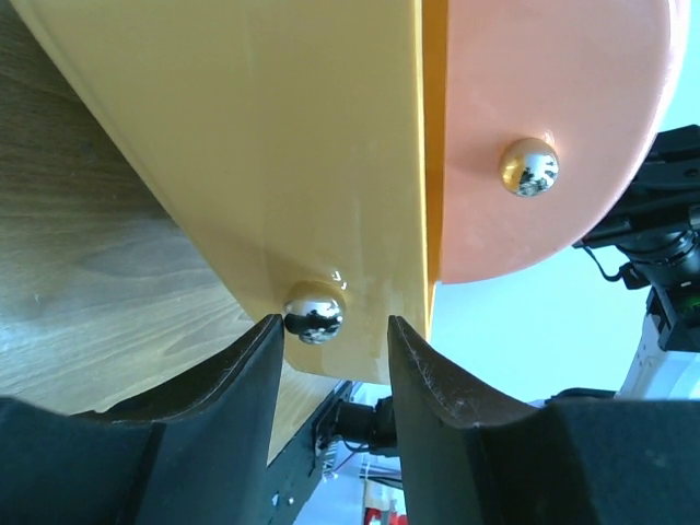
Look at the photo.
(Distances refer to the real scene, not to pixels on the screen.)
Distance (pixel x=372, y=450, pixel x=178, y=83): 65.9cm
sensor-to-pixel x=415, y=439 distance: 7.5cm
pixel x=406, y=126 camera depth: 9.2cm
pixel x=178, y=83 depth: 9.3cm
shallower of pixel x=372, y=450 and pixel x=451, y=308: pixel x=372, y=450
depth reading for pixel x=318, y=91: 8.9cm
